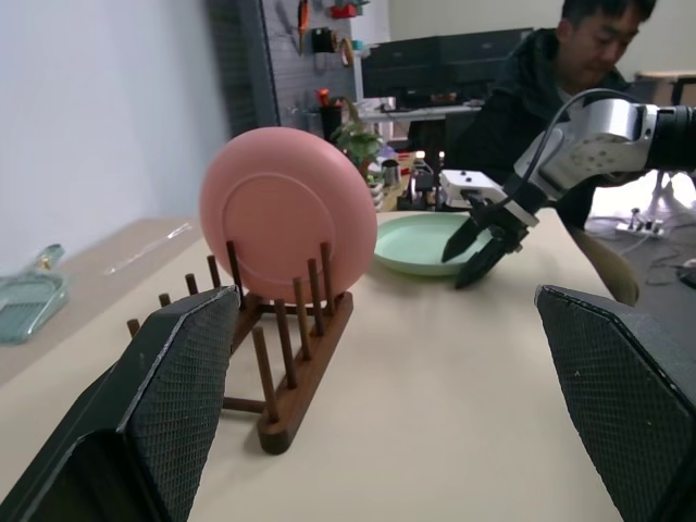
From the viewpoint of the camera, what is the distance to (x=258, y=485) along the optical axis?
0.274 m

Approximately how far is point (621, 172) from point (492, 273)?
171 mm

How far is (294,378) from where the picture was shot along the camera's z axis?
1.079 ft

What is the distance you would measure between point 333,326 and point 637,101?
36.6cm

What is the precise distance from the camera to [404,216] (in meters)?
0.667

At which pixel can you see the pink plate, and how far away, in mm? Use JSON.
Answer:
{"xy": [285, 207], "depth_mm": 398}

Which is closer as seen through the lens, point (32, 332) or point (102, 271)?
point (32, 332)

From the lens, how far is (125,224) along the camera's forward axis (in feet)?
2.676

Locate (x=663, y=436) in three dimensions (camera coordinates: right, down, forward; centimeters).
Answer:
(4.7, 2.5, 6.3)

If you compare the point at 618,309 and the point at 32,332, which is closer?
the point at 618,309

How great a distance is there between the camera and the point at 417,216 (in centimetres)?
66.9

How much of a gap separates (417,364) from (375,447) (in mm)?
96

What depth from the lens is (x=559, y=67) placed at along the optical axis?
1.133m

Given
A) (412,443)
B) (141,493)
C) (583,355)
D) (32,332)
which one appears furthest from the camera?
(32,332)

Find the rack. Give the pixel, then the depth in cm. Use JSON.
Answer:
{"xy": [287, 370], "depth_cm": 32.7}

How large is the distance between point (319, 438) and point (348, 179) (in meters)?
0.214

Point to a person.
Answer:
(566, 76)

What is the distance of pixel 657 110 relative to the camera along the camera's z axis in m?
0.390

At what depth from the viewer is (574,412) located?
87 millimetres

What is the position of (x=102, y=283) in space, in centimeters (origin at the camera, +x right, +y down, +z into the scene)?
(-34.1, 2.3, 59.2)
